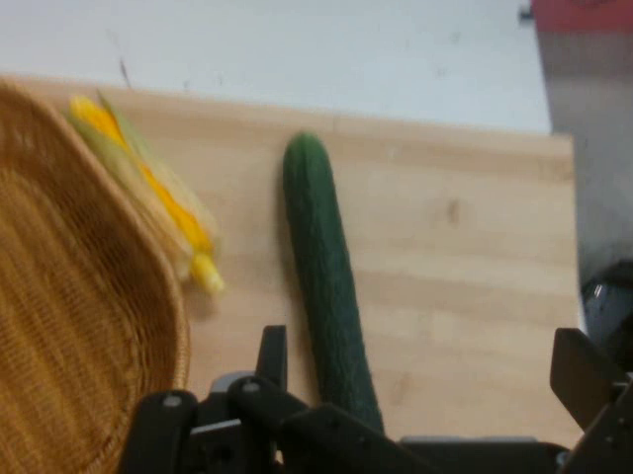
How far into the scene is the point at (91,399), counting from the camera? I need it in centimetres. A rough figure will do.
I'd estimate 42 cm.

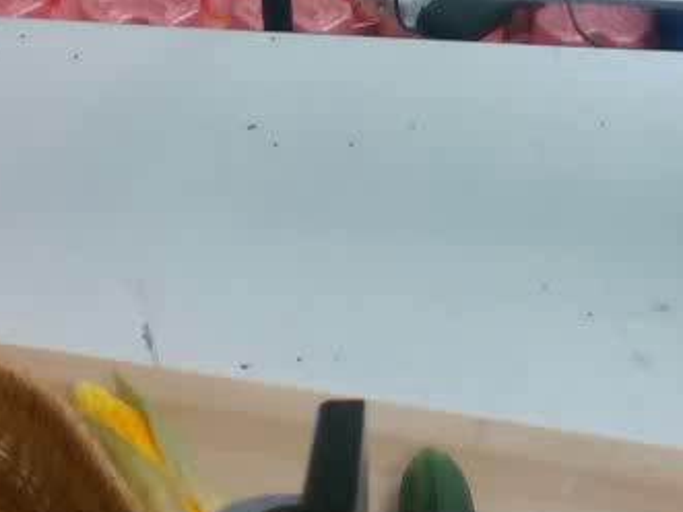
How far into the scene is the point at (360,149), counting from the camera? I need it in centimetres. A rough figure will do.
I'd estimate 81 cm.

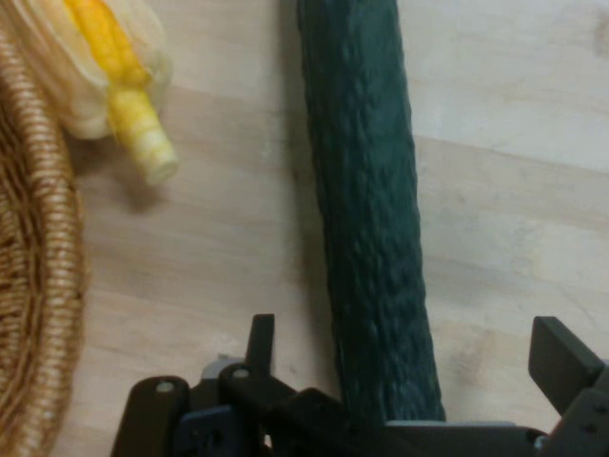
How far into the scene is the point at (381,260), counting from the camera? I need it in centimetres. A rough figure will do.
I'd estimate 21 cm.

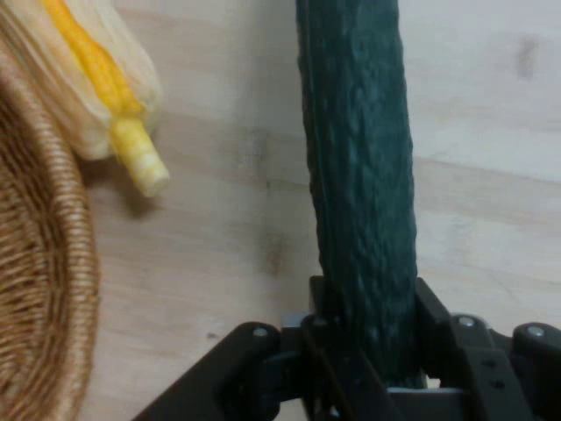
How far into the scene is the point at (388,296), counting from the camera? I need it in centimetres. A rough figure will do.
I'd estimate 15 cm.

